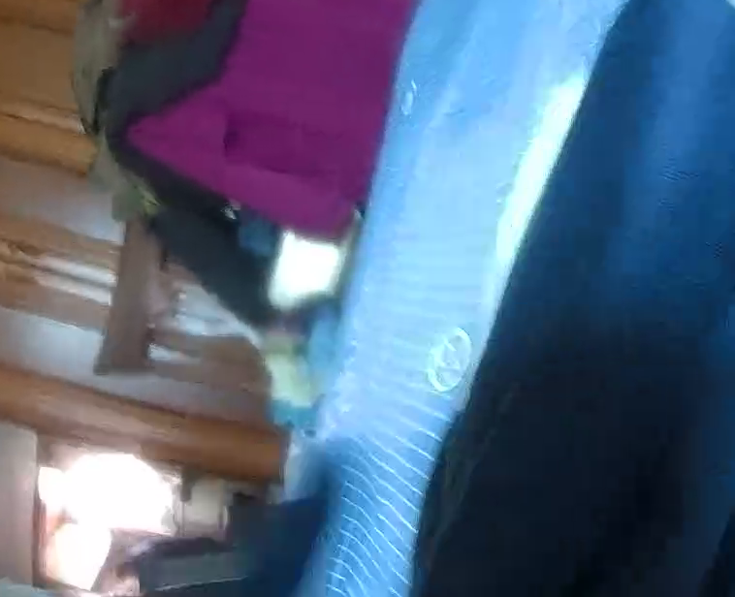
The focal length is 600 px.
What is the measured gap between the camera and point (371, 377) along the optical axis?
48.8cm

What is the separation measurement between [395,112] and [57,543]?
3282 millimetres

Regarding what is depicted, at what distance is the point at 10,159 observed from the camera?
54.14 inches

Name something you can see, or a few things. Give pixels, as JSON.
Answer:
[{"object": "garment", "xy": [610, 381]}]

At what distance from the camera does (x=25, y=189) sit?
54.65 inches

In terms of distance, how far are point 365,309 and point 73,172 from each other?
1192mm

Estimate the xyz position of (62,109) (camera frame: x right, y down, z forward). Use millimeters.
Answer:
(-841, -487, 1392)

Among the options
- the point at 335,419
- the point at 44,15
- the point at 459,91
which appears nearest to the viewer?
the point at 459,91

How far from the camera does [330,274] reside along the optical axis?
42.76 inches

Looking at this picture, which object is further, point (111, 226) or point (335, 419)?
point (111, 226)

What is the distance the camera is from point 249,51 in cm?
99.2

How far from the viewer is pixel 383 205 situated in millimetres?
617

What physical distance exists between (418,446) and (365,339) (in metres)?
0.19

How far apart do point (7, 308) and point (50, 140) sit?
1.491 ft

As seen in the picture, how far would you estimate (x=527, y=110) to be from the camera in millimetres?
326

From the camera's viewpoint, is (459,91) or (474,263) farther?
(459,91)

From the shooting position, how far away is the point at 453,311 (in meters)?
0.36

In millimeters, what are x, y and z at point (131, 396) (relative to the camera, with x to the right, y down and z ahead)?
(-649, 256, 1513)
